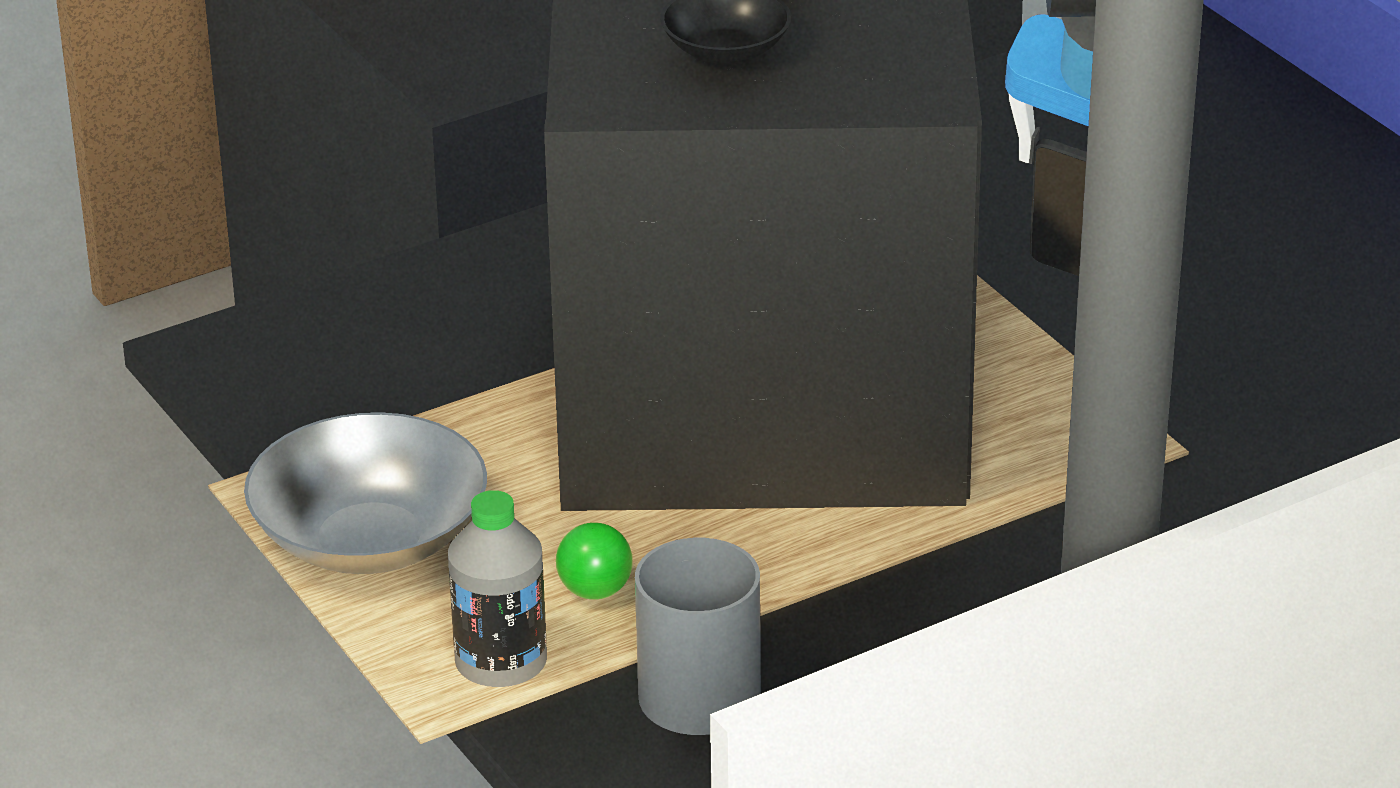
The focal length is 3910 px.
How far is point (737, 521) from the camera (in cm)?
295.8
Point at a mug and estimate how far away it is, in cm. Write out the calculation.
Location: (696, 632)
Edges: (696, 538), (699, 734)
Span in the image = √((699 − 696)² + (734 − 538)²) = 196 px
Real span ≈ 13.8 cm
Distance from the camera = focal length × real span / span in the image = 3910 × 13.8 / 196 = 275.3 cm
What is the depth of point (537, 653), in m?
2.80
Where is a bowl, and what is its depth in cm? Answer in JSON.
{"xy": [365, 490], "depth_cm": 298.7}
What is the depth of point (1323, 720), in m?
2.66
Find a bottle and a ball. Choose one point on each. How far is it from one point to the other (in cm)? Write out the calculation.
Bottle: at (497, 596), depth ≈ 275.3 cm
Ball: at (594, 561), depth ≈ 284.5 cm
Gap across the image ≈ 6.9 cm
Depth gap = 284.5 − 275.3 = 9.2 cm
Total distance = √(gap across the image² + depth gap²) = √(6.9² + 9.2²) = 11.5 cm
